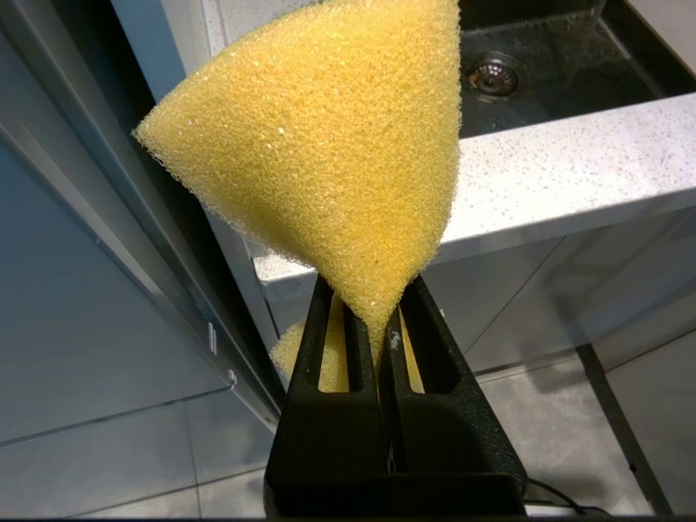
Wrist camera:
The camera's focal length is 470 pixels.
nearer of pixel <513, 165> and pixel <509, 413>:
Pixel <513, 165>
pixel <561, 217> range from camera:
0.405m
range pixel <513, 165> to pixel <528, 156>:
0.018m
depth order pixel <196, 299> vs pixel <528, 156> - farther:
Pixel <528, 156>
pixel <572, 177> distance from viewpoint:
0.421m
pixel <291, 291> z-depth:
0.396m
